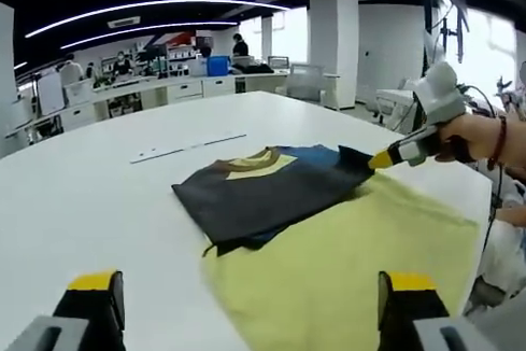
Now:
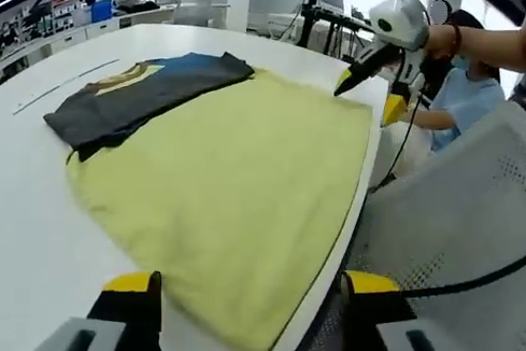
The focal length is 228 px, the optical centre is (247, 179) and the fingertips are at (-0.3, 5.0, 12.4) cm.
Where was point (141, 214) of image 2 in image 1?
[278, 328]
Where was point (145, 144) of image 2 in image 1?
[282, 253]
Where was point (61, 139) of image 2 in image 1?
[195, 222]
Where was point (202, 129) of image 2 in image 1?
[337, 248]
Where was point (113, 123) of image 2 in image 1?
[251, 224]
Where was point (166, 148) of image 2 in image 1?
[304, 264]
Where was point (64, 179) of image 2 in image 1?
[200, 273]
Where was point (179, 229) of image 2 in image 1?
[309, 347]
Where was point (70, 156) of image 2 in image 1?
[208, 249]
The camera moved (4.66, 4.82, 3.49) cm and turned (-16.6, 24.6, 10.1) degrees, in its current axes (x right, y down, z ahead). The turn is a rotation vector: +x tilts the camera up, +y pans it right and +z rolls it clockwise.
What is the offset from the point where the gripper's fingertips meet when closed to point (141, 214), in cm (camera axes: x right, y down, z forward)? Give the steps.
Same point in image 1: (278, 328)
Lens distortion: too large to triangulate
Estimated depth ≈ 15.6 cm
Right of the camera ≈ -8.0 cm
Down from the camera ≈ 2.7 cm
Offset = (right, down, depth) − fingertips = (-8.0, 2.7, 15.6) − (-0.3, 5.0, 12.4) = (-7.7, -2.3, 3.2) cm
Between the fingers? no
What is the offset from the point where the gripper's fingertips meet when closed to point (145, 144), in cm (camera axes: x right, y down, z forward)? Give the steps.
Same point in image 1: (282, 253)
Lens distortion: too large to triangulate
Estimated depth ≈ 21.3 cm
Right of the camera ≈ -10.4 cm
Down from the camera ≈ -3.5 cm
Offset = (right, down, depth) − fingertips = (-10.4, -3.5, 21.3) − (-0.3, 5.0, 12.4) = (-10.1, -8.5, 8.9) cm
Between the fingers? no
